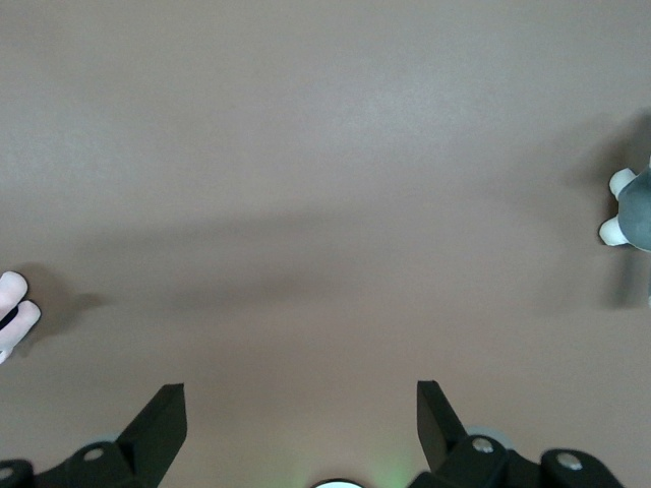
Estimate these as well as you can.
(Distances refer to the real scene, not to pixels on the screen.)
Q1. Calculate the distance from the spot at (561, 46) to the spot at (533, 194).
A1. About 202 mm.

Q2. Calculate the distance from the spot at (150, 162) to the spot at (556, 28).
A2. About 599 mm.

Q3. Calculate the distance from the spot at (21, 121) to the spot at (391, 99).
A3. About 537 mm.

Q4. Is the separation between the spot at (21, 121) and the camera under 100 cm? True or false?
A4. True

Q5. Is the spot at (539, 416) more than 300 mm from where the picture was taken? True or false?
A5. True

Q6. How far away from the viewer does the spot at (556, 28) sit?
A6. Its depth is about 526 mm.

